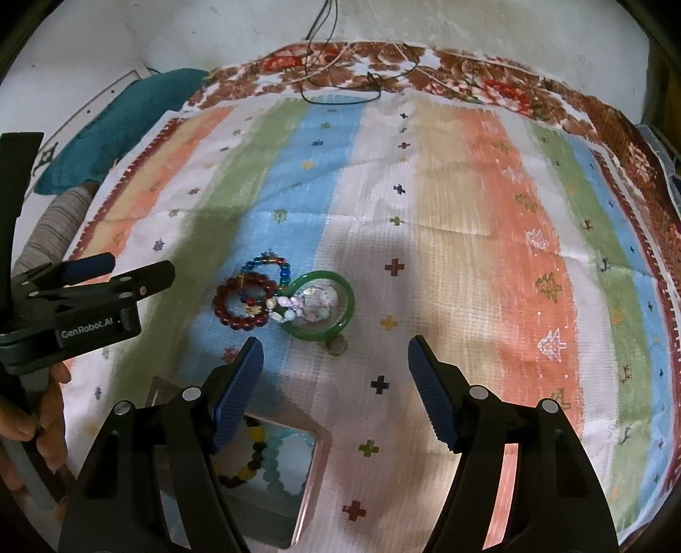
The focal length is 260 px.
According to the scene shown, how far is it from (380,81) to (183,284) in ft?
2.066

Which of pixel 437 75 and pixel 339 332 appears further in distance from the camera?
pixel 437 75

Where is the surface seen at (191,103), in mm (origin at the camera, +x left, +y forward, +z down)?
(483, 611, -571)

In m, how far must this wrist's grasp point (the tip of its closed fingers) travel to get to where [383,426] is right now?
0.109

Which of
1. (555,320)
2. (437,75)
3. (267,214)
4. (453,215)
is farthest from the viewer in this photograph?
(437,75)

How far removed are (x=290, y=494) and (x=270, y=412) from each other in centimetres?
7.8

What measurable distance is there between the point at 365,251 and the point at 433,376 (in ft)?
0.668

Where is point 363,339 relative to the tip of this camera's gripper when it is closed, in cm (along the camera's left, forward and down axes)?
(-2.0, 9.8, 1.8)

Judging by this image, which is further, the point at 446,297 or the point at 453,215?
the point at 453,215

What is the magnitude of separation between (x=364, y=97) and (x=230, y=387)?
0.601 meters

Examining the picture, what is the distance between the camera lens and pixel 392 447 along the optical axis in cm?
17.6

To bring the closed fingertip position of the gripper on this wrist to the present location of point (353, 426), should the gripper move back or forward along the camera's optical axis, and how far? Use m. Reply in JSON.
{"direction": "forward", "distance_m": 0.062}

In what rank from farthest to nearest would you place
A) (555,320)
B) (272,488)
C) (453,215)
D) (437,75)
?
(437,75) > (453,215) > (555,320) > (272,488)

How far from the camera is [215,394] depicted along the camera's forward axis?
72 millimetres

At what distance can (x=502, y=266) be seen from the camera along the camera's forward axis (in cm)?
24.9

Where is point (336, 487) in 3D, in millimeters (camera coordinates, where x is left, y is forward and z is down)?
(3, 161, 169)

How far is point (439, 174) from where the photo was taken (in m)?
0.329

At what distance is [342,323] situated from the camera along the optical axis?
232 millimetres

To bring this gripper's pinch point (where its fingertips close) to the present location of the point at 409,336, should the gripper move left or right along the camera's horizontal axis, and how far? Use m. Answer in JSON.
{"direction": "right", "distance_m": 0.061}

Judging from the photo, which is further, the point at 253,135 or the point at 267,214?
the point at 253,135

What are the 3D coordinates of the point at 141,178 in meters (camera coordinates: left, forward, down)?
(0.448, 0.435, -0.225)

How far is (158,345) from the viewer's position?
237 millimetres

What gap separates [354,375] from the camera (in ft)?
0.698

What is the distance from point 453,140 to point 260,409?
0.476 metres

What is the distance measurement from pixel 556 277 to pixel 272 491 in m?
0.374

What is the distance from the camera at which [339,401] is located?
0.669 feet

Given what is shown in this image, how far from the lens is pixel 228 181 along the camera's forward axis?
0.369 meters
